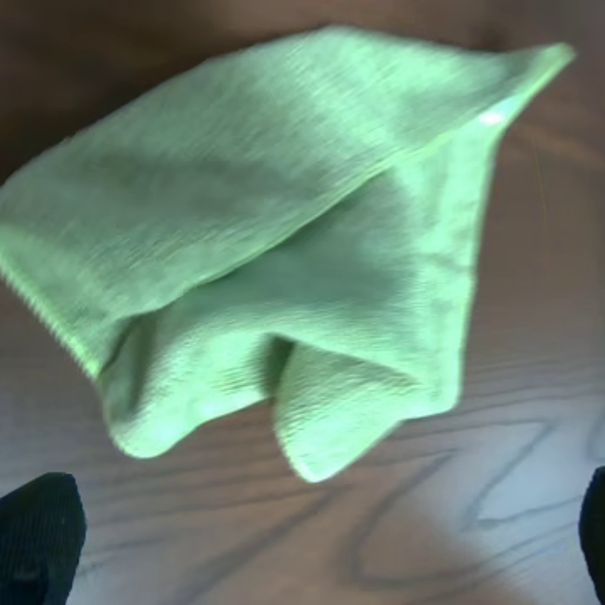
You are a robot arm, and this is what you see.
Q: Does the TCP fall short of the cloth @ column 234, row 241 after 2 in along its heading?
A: Yes.
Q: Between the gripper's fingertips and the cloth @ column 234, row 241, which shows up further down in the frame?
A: The gripper's fingertips are further down in the frame.
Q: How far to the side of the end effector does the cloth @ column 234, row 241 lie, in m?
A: Roughly 0.030 m left.
